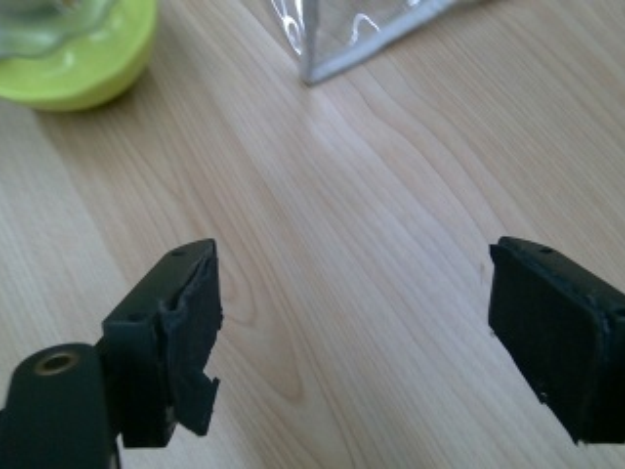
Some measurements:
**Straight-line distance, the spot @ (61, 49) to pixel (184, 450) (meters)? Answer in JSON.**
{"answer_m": 0.16}

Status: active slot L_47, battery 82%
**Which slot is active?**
L_47

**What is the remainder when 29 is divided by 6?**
The remainder is 5.

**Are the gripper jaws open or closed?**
Open

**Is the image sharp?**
No, it looks somewhat soft and blurry.

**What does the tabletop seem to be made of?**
It seems to be wood or a wood-effect laminate.

